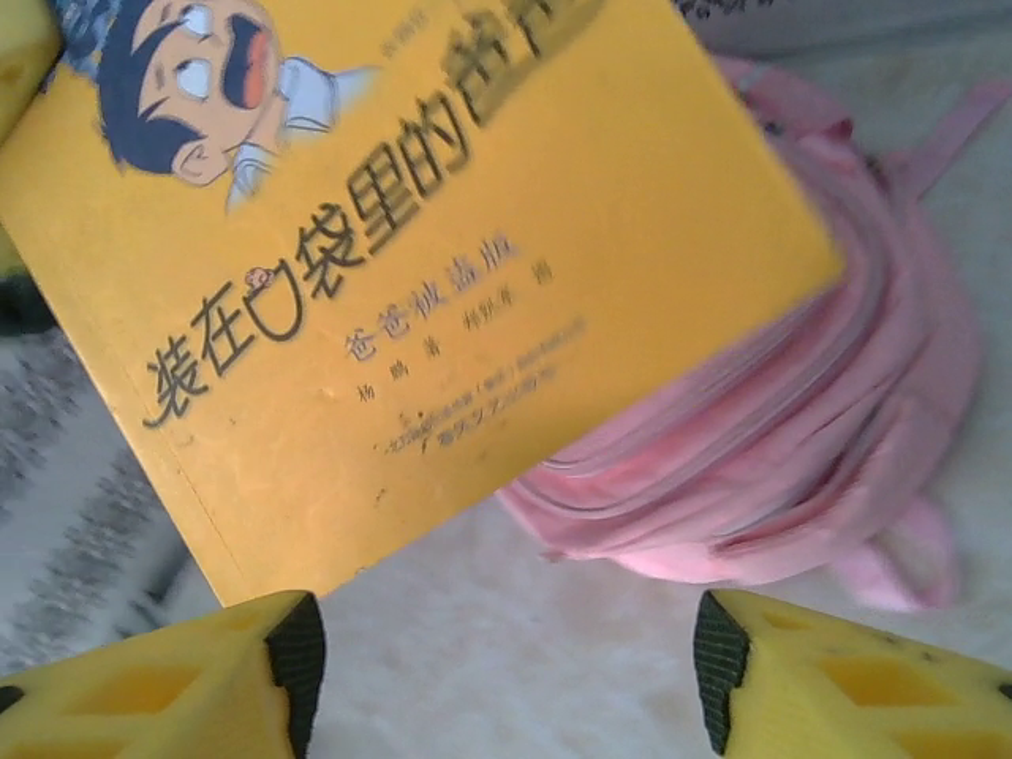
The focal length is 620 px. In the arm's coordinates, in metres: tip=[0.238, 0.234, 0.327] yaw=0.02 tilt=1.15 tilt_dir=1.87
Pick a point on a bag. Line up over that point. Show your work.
Bag: at (791, 427)
Where the gripper would land: below the picture
Offset right in the picture ≈ 0.031 m
Offset up in the picture ≈ 0.146 m
Picture right, in the arm's axes = (cos(yaw), sin(yaw)) = (cos(0.02), sin(0.02)) = (1.000, 0.020)
Picture up, in the arm's axes = (-sin(yaw), cos(yaw)) = (-0.020, 1.000)
Move = offset right · picture right + offset up · picture up = 0.031 · (1.000, 0.020) + 0.146 · (-0.020, 1.000) = (0.028, 0.147) m
Target = tip + move = (0.238, 0.234) + (0.028, 0.147) = (0.266, 0.381) m
Length of the move = √(0.028² + 0.147²) = 0.150 m
Already lined up (within 0.02 m)? 0.150 ≥ 0.02, so no
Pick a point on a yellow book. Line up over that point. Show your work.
Yellow book: at (396, 237)
Where the gripper would land: below the picture
Offset right in the picture ≈ -0.012 m
Offset up in the picture ≈ 0.071 m
Picture right, in the arm's axes = (cos(yaw), sin(yaw)) = (cos(0.02), sin(0.02)) = (1.000, 0.020)
Picture up, in the arm's axes = (-sin(yaw), cos(yaw)) = (-0.020, 1.000)
Move = offset right · picture right + offset up · picture up = -0.012 · (1.000, 0.020) + 0.071 · (-0.020, 1.000) = (-0.013, 0.071) m
Target = tip + move = (0.238, 0.234) + (-0.013, 0.071) = (0.225, 0.305) m
Length of the move = √((-0.013)² + 0.071²) = 0.072 m
Already lined up (within 0.02 m)? 0.072 ≥ 0.02, so no
